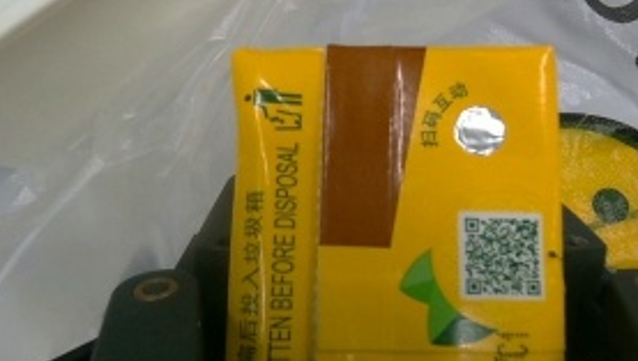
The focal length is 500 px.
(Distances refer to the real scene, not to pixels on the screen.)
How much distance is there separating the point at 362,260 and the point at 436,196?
0.57 inches

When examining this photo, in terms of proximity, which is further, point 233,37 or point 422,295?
point 233,37

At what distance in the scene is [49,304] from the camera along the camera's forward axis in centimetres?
17.8

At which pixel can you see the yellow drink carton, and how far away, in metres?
[397,258], 0.072 metres

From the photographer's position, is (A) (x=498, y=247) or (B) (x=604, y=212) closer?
(A) (x=498, y=247)

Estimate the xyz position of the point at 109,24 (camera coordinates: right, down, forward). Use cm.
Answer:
(-5.1, -3.8, 12.6)

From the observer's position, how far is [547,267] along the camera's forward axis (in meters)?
0.070

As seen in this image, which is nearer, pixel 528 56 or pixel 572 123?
pixel 528 56

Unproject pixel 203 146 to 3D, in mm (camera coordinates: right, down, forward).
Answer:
(-39, -12, 175)

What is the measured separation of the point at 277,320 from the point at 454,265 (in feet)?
0.089

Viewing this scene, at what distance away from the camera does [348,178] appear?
0.075 metres

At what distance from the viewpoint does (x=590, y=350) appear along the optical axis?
0.074m

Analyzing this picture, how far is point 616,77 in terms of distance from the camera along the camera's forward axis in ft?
0.547

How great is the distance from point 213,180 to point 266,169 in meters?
0.103

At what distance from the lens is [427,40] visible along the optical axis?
0.176 meters

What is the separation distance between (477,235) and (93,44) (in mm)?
107

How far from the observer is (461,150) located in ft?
0.243

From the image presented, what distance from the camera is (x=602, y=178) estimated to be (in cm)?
16.3
